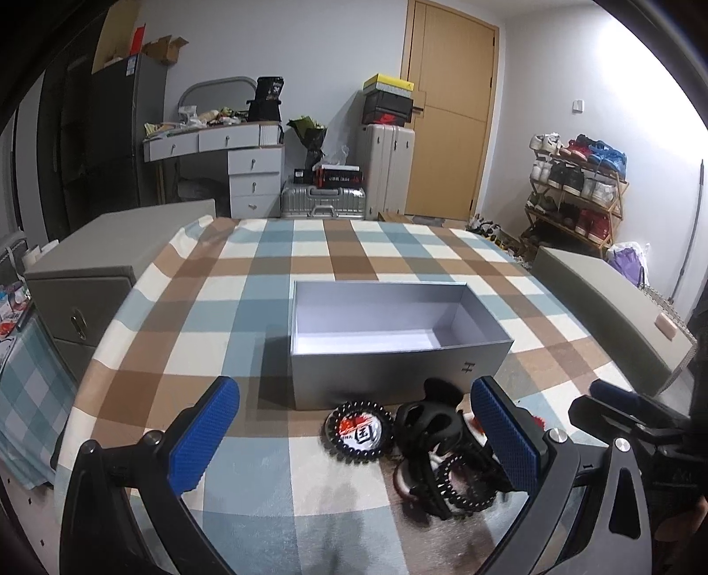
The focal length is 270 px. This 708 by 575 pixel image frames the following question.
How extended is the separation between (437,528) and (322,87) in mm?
2281

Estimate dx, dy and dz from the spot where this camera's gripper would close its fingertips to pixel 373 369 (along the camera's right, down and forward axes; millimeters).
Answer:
(13, 13, 59)

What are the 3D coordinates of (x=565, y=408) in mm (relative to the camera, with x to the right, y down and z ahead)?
(227, 114, 211)

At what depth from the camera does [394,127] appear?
1422 millimetres

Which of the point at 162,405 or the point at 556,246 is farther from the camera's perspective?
the point at 556,246

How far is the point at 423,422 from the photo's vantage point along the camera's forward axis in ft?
0.518

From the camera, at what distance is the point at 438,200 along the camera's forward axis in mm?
2278

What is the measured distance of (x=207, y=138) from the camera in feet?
4.080

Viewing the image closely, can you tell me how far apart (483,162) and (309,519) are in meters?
2.717

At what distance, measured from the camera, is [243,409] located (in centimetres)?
19.8

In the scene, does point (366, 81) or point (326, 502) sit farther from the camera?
point (366, 81)

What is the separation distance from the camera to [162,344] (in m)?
0.240

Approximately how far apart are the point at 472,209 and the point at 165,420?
2.721m

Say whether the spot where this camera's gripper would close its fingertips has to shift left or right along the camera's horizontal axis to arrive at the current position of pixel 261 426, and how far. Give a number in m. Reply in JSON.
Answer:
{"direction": "left", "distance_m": 0.073}

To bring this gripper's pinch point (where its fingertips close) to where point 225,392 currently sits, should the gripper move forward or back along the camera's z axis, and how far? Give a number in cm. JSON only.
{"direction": "back", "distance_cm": 3.6}

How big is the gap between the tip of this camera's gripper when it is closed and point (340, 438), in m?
0.079

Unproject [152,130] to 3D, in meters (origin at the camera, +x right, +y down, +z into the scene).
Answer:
(-1.372, -1.171, 1.180)

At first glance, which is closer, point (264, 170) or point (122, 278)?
point (122, 278)

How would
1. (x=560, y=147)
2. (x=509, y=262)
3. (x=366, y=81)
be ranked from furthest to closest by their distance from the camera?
(x=366, y=81)
(x=560, y=147)
(x=509, y=262)

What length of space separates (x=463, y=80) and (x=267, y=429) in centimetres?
266.1

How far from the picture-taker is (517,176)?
5.910ft

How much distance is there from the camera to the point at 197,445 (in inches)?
2.65

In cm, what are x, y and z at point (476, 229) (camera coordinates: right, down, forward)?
(93.3, -56.2, 189.7)

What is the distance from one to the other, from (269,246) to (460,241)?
420 mm

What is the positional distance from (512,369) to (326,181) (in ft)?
4.540

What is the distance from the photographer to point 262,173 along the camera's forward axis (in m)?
1.479

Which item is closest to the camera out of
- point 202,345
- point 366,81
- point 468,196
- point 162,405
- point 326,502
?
point 326,502
